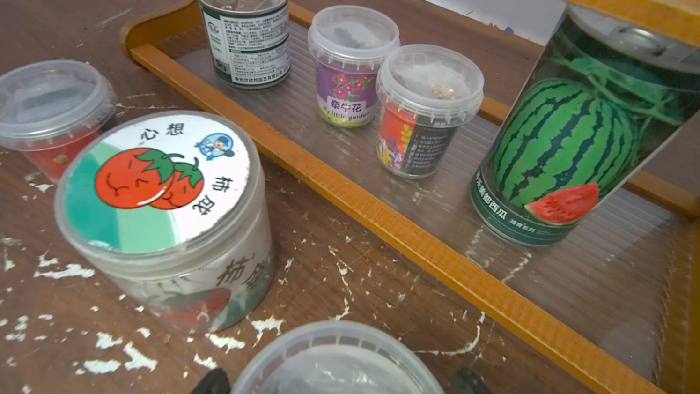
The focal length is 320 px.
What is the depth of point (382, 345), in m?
0.095
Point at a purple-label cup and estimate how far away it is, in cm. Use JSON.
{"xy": [351, 68], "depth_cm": 22.4}
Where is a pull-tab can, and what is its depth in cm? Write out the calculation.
Pixel: (242, 30)
Opposite edges: (206, 31), (287, 29)
Size in pixels = √((287 − 206)² + (31 − 29)²) = 81 px
True size ≈ 6.6 cm
Depth = focal length × true size ÷ size in pixels = 320 × 6.6 ÷ 81 = 26.1 cm
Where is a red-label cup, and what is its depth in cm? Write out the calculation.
Pixel: (43, 107)
Opposite edges: (8, 148), (85, 63)
Size in pixels = √((85 − 8)² + (148 − 63)²) = 115 px
True size ≈ 6.9 cm
Depth = focal length × true size ÷ size in pixels = 320 × 6.9 ÷ 115 = 19.2 cm
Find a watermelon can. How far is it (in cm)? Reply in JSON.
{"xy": [565, 156], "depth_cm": 16.3}
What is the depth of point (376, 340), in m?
0.095
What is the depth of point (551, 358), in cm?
17.3
